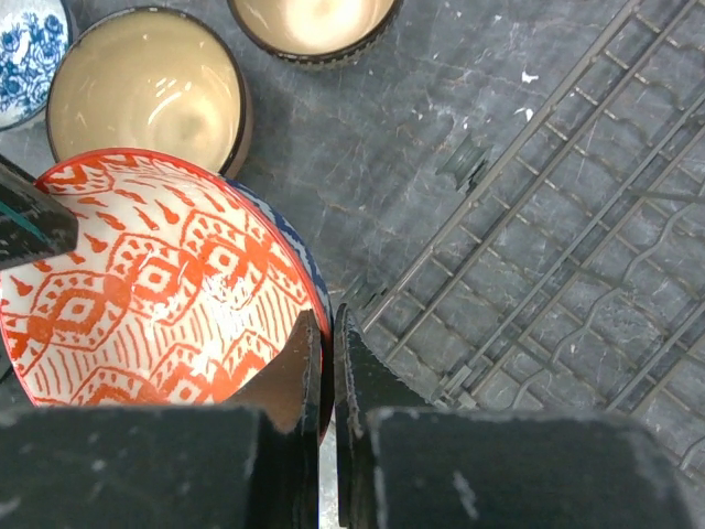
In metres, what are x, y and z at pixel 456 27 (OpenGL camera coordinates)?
(0.071, 0.164, -0.330)

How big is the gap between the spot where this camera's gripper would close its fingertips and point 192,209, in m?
0.059

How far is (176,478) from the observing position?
31 millimetres

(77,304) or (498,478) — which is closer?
(498,478)

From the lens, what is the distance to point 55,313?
6.52 inches

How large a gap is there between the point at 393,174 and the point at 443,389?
0.151 meters

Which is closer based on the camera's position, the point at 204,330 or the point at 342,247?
the point at 204,330

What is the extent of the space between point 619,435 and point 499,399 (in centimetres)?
31.0

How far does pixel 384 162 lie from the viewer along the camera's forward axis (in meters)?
0.334

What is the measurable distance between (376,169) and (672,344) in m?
0.221

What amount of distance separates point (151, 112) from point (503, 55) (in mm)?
249

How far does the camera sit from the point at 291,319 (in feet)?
0.563

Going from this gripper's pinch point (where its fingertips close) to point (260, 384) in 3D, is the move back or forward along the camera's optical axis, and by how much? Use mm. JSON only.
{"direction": "back", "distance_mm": 62}

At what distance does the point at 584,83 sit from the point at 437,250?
0.147 metres

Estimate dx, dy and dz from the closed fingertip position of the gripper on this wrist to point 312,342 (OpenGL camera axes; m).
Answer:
(-0.002, -0.001, 0.036)

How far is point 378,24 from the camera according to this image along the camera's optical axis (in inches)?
10.89

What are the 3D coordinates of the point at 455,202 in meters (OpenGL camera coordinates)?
(0.070, 0.043, -0.328)

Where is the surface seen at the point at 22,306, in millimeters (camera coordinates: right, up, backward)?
(-113, -15, -158)

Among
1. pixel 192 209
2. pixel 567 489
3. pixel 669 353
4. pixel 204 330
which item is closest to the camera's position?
pixel 567 489

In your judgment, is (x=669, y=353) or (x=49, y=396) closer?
(x=49, y=396)

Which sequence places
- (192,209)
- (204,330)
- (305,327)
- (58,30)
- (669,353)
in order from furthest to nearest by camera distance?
(58,30)
(669,353)
(204,330)
(192,209)
(305,327)

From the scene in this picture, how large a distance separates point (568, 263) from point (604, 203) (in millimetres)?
46

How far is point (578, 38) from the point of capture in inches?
12.66

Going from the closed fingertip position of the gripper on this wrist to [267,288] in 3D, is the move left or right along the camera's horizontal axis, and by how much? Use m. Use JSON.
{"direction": "left", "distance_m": 0.024}

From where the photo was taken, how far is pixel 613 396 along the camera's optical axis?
0.316m

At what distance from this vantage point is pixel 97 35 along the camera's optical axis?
0.955ft

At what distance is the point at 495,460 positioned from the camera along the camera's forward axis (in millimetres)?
32
